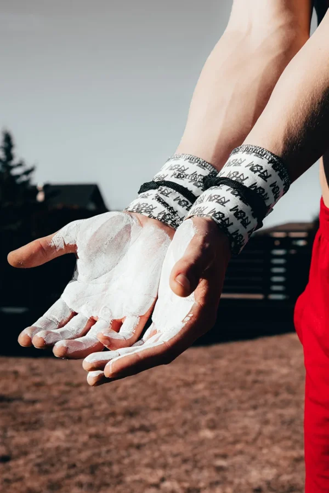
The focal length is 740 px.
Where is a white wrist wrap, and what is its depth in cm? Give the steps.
Position in the image: (232, 198)
Opposite edges: (220, 227), (271, 153)
Apparent size = √((271 - 220)² + (227 - 153)²) = 90 px
Physical size ≈ 8.1 cm
Depth = focal length · physical size / apparent size = 740 · 8.1 / 90 = 66.6 cm
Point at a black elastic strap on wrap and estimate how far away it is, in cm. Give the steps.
Position in the image: (243, 195)
Opposite edges: (207, 176), (266, 212)
Apparent size = √((266 - 207)² + (212 - 176)²) = 69 px
Physical size ≈ 6.3 cm
Depth = focal length · physical size / apparent size = 740 · 6.3 / 69 = 67.6 cm
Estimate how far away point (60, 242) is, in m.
0.77
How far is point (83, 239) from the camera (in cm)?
79.3
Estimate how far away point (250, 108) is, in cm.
80.4
